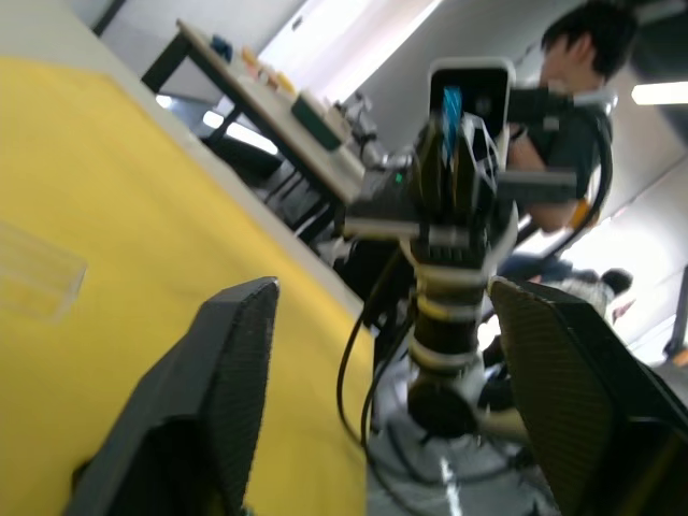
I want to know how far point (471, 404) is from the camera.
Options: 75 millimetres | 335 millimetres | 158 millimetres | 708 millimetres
335 millimetres

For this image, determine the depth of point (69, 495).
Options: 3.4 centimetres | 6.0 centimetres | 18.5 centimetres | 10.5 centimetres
18.5 centimetres

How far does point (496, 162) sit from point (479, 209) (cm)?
2.5 centimetres

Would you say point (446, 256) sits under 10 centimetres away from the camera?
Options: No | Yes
No

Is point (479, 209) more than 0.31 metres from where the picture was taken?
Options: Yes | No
No

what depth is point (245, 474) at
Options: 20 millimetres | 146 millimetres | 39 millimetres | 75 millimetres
75 millimetres

